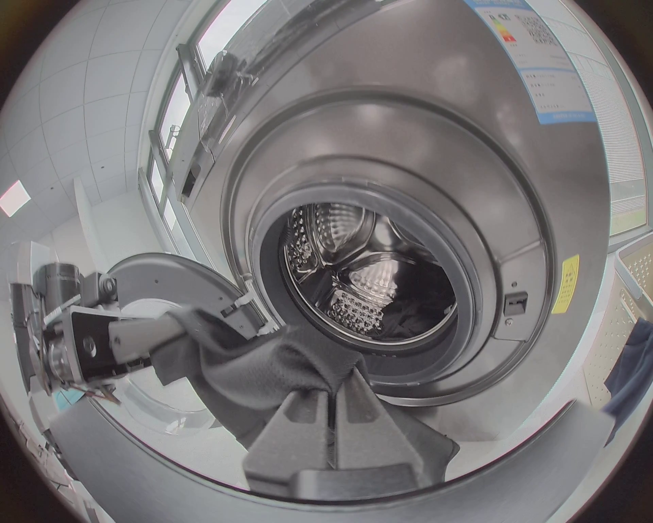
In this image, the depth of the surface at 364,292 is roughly 563 millimetres.
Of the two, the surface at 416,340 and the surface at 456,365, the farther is the surface at 416,340.
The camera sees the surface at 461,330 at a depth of 141 millimetres.
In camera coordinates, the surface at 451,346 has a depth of 156 millimetres.
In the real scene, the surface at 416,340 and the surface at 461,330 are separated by 147 millimetres, point to point.
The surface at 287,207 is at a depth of 179 millimetres.
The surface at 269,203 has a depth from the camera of 193 millimetres.
